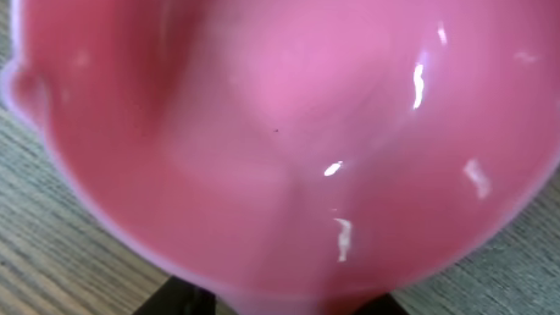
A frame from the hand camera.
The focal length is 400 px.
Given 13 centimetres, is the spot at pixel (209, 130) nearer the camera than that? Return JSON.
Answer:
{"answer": true}
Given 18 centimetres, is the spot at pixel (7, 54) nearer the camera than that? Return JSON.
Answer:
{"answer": true}
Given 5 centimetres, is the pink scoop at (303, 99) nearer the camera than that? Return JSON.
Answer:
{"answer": false}
